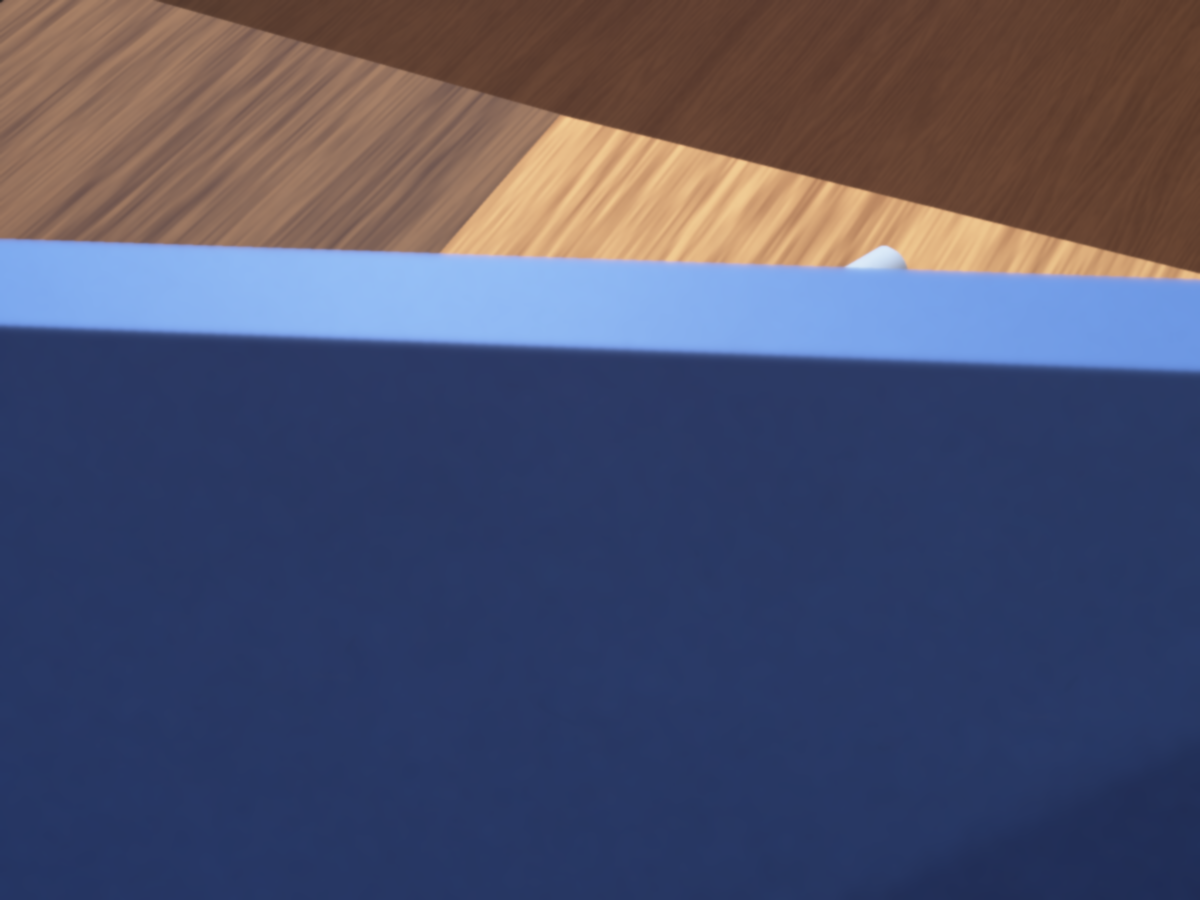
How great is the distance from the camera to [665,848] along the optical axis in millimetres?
253

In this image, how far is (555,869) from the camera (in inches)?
10.17

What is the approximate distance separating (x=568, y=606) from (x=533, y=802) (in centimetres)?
3.2

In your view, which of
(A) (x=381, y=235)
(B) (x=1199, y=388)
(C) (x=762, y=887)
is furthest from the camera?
(A) (x=381, y=235)

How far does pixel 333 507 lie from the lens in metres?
0.22

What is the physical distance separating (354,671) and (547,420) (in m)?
0.04

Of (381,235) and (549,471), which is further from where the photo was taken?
(381,235)

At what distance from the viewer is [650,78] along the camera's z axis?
157.6 cm

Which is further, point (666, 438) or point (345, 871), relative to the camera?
point (345, 871)

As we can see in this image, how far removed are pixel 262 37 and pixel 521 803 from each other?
0.26m

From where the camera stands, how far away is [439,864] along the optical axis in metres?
0.26

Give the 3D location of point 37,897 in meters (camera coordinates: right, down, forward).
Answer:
(-0.066, 0.053, 0.274)

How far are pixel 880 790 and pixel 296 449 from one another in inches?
2.83

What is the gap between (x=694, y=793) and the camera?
0.25 metres

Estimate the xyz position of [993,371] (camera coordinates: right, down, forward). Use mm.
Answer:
(34, -7, 202)

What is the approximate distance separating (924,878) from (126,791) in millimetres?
88

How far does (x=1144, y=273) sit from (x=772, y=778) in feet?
0.61

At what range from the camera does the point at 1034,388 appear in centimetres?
20.3

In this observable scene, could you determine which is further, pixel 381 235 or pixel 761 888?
pixel 381 235

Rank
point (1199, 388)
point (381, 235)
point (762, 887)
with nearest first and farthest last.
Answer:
1. point (1199, 388)
2. point (762, 887)
3. point (381, 235)

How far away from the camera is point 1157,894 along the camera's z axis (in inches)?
9.79

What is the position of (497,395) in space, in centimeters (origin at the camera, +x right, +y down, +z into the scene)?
(-0.9, -0.5, 21.1)

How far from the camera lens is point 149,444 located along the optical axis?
220 mm
